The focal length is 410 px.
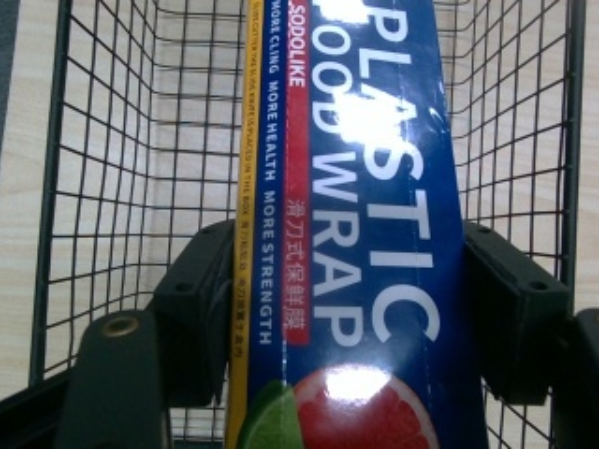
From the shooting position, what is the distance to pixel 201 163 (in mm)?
189

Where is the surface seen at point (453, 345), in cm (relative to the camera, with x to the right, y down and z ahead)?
(2.8, 2.2, 7.3)

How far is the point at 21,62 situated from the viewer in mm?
187

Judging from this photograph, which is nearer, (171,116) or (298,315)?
(298,315)

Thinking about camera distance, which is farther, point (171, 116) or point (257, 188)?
point (171, 116)

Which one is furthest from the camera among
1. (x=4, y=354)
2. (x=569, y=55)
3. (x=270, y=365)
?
(x=4, y=354)

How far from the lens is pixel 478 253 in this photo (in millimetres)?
79

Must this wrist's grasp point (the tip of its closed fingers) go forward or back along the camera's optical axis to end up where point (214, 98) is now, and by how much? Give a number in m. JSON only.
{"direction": "forward", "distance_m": 0.075}

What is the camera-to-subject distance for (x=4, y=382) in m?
0.18

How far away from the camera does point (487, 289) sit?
0.246 ft

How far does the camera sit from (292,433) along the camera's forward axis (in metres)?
0.06

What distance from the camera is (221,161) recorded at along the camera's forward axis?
0.620 feet

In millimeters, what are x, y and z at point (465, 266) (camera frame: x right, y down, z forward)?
(33, 8, 79)

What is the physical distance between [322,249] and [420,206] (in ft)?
0.07

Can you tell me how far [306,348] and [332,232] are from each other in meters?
0.02

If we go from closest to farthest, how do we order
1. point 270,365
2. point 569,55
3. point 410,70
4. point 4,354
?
point 270,365, point 410,70, point 569,55, point 4,354

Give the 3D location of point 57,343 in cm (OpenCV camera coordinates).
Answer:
(-11.1, 5.5, 18.6)

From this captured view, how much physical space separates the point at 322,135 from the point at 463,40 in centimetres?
15.4

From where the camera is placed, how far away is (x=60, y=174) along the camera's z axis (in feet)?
0.61

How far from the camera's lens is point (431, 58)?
0.297 feet

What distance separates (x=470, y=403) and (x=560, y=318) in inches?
0.83

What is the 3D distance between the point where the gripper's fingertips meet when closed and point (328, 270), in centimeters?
4.2

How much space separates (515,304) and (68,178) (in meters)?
0.19

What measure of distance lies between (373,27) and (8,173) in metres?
0.18

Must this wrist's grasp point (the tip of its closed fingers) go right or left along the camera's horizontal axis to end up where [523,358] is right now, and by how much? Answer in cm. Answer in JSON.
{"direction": "right", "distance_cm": 2.8}

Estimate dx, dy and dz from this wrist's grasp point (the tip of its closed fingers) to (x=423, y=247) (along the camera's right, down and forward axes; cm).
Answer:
(1.3, -0.3, -3.6)
